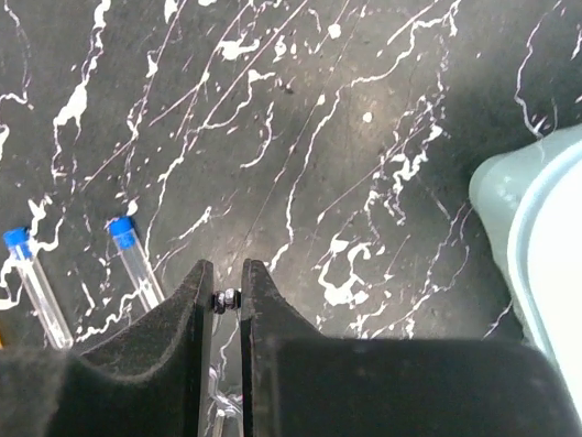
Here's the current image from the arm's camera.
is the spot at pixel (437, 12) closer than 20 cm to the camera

no

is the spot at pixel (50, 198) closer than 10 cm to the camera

no

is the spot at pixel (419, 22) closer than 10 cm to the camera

no

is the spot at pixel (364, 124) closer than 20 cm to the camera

no

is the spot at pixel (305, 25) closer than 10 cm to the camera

no

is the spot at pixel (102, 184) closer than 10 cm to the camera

no

